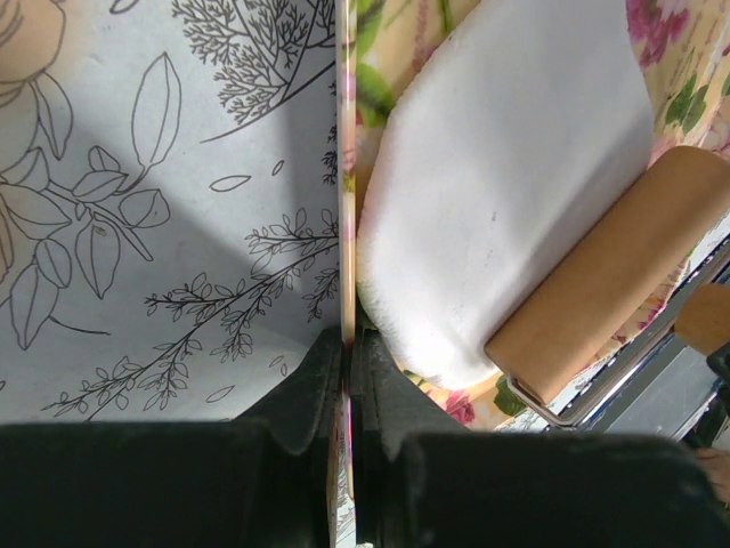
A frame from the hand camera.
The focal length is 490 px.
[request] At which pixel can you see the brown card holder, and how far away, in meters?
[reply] The camera can't see the brown card holder from here.
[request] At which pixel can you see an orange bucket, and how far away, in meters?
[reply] I can't find the orange bucket in this picture.
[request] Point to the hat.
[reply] No hat in view, so I can't say.
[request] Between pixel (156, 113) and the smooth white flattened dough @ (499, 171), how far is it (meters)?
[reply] Somewhere around 0.090 m.
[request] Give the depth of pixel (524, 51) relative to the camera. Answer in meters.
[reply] That's 0.122 m.
